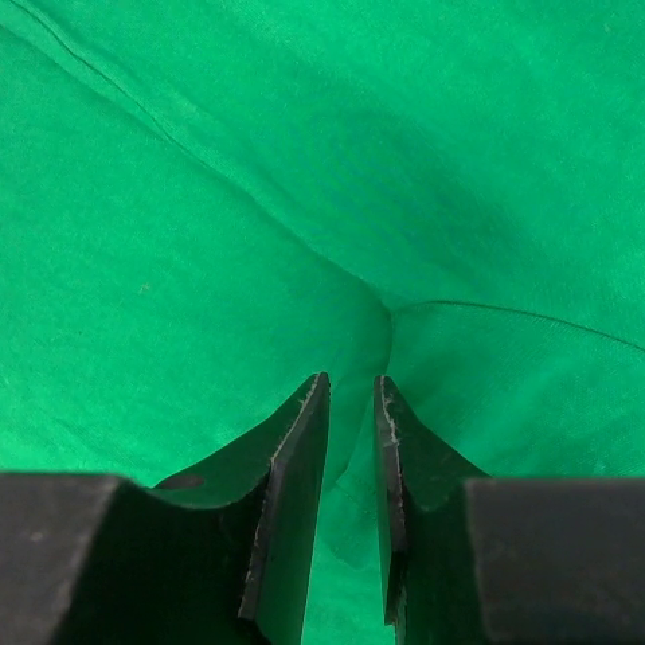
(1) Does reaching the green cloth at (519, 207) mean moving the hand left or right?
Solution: Right
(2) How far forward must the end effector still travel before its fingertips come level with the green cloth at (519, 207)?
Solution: About 1.8 inches
